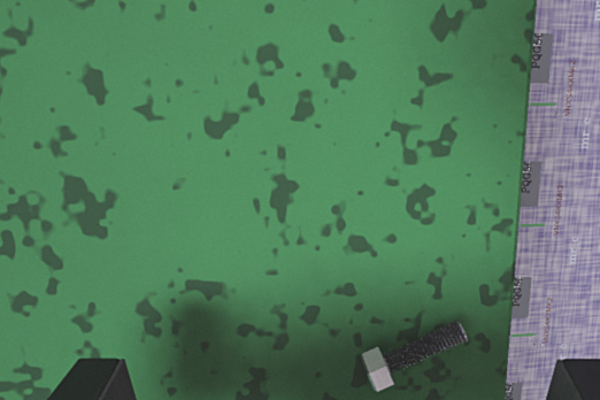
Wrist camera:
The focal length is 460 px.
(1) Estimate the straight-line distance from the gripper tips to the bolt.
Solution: 1.1 in
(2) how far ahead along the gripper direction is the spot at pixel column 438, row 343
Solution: 0.8 in
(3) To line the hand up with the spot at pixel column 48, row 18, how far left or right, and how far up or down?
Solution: Left by 2.4 in and up by 2.7 in
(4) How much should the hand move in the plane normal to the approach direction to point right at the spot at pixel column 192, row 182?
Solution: Left by 1.4 in and up by 1.3 in
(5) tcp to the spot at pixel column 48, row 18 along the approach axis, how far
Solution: 1.5 in
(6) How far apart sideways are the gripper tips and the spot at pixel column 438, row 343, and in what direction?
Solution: Right by 1.0 in
